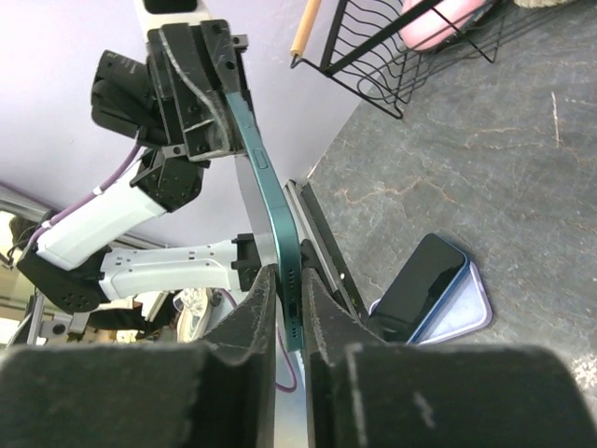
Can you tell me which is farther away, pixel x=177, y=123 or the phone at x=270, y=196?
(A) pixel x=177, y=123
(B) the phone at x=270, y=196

A

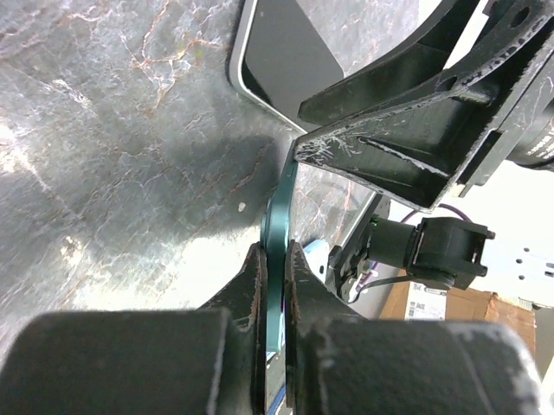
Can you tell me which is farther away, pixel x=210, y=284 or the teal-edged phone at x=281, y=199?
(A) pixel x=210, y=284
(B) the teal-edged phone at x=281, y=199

A

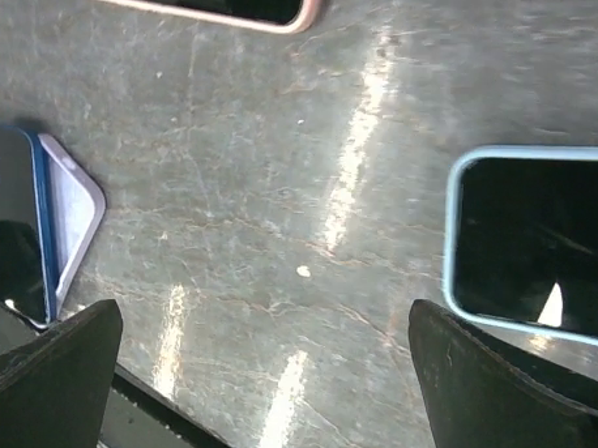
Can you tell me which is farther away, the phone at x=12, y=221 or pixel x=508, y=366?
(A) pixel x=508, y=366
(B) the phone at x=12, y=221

B

